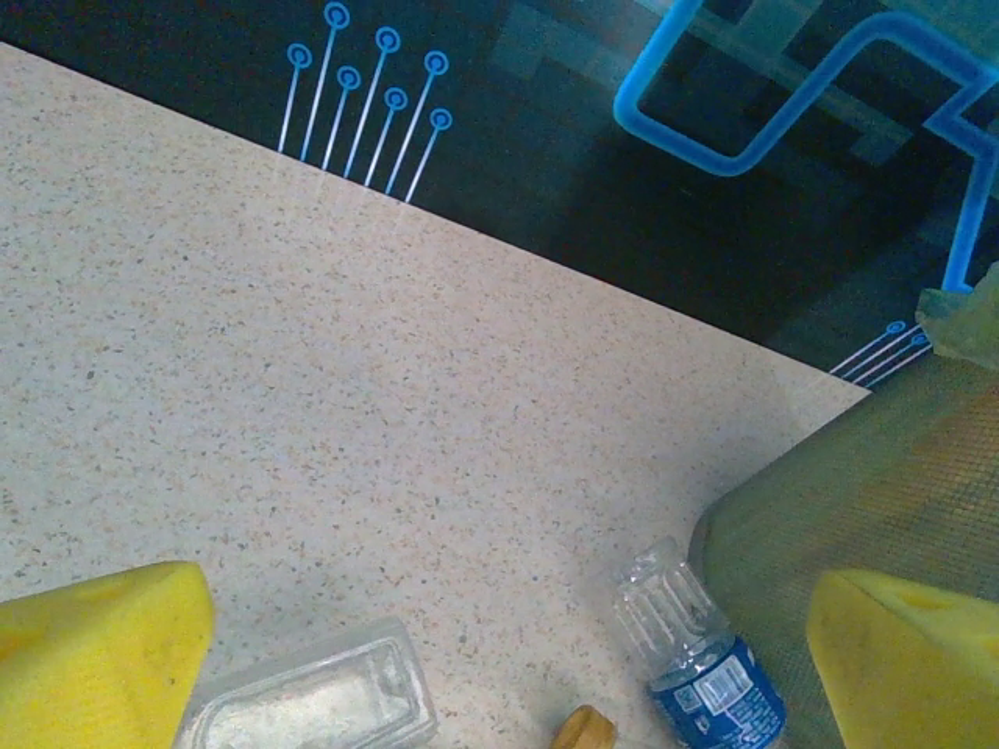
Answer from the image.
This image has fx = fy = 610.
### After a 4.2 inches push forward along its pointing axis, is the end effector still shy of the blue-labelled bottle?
Yes.

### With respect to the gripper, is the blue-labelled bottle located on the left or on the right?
Right.

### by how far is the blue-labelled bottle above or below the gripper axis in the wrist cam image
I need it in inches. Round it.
9 inches down.

